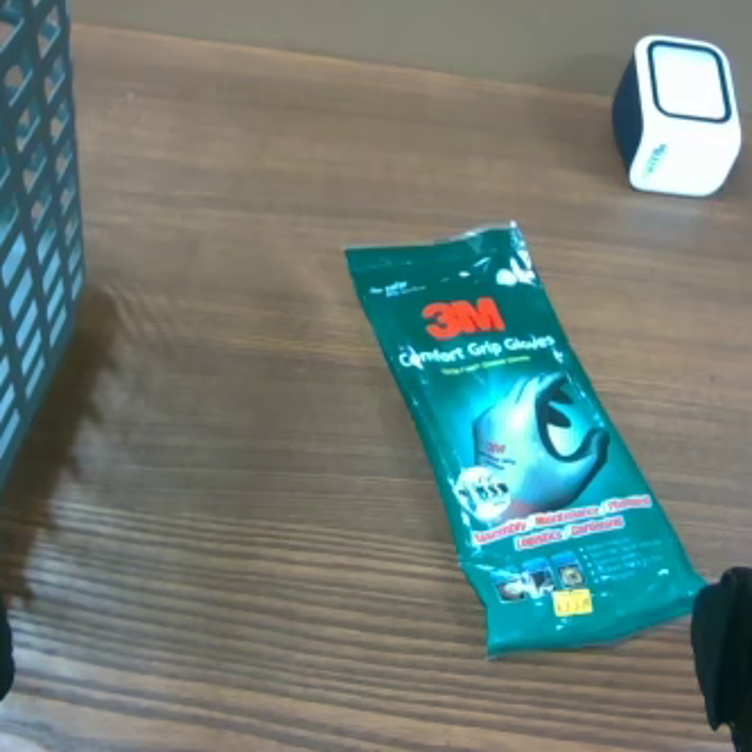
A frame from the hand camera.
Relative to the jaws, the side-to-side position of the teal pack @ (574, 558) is 4.4 in to the right.
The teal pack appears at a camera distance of 15.5 in.
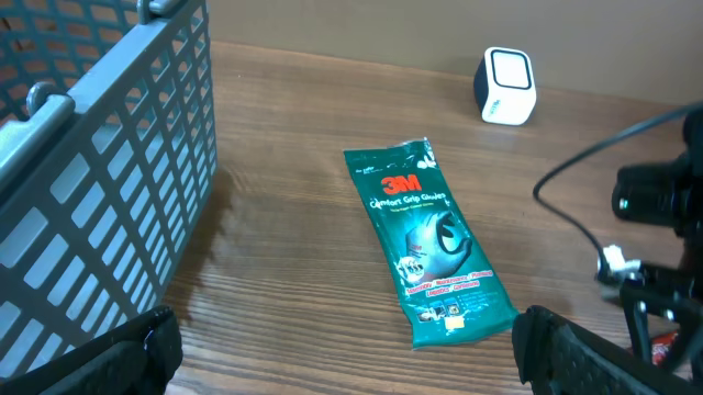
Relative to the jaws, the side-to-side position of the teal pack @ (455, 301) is 4.4 in to the right.
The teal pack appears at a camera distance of 15.5 in.
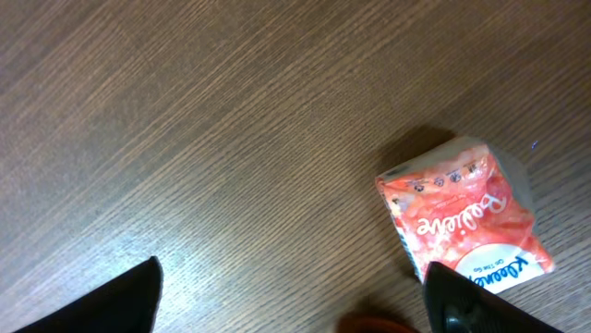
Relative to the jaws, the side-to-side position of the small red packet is 3.2 in to the right.
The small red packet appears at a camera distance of 5.6 in.
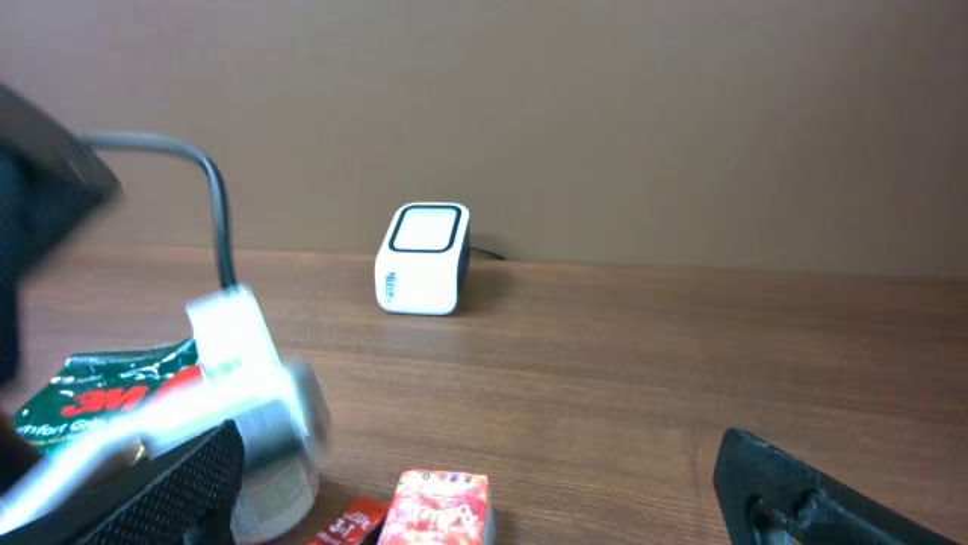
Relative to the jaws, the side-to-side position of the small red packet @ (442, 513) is 0.8 in to the left.
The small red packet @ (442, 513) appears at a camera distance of 10.6 in.
